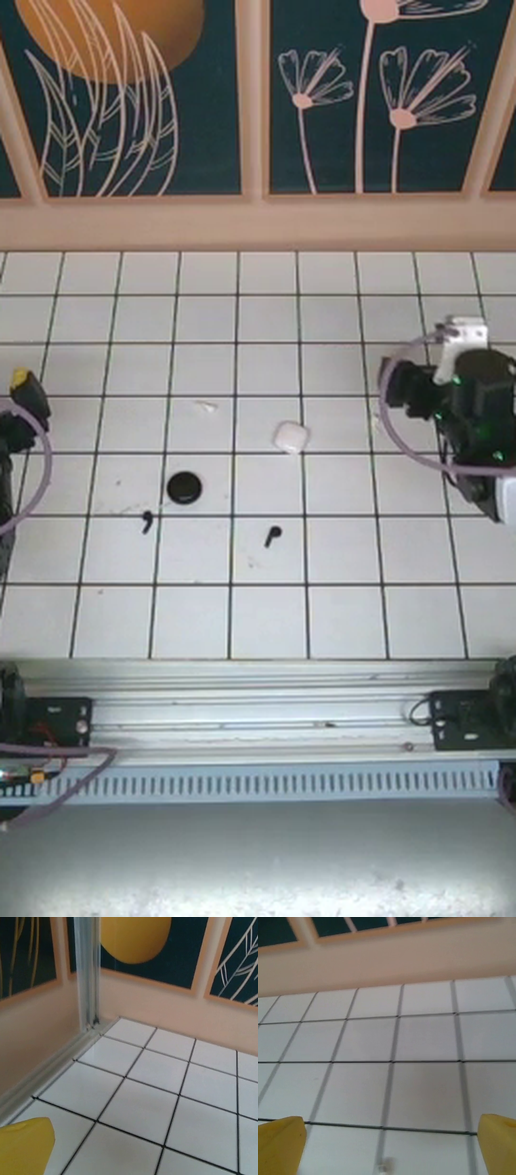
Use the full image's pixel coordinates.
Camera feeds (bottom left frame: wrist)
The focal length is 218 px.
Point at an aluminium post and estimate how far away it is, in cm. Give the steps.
Position in the image: (87, 972)
Edge pixels: (77, 974), (99, 973)
Span in the image = sqrt((99 - 77)^2 + (974 - 973)^2) = 22 px
Real span ≈ 5.2 cm
Distance from the camera = focal length * real span / span in the image = 218 * 5.2 / 22 = 51.5 cm
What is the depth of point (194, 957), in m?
0.441
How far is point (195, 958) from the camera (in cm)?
44.2
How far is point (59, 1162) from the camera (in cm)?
25.2
